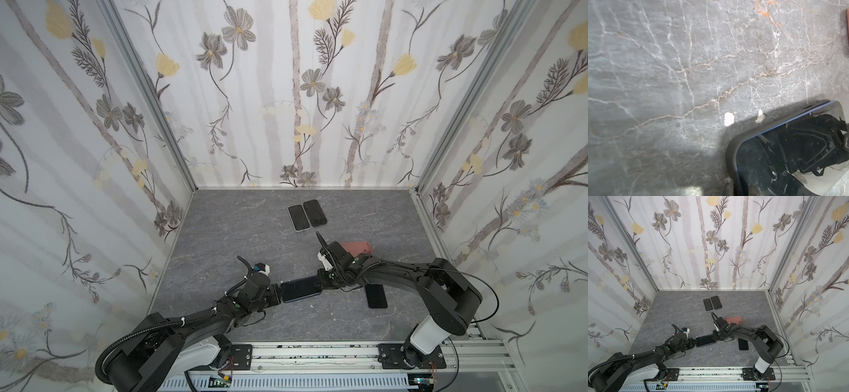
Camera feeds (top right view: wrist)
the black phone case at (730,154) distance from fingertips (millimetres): 21
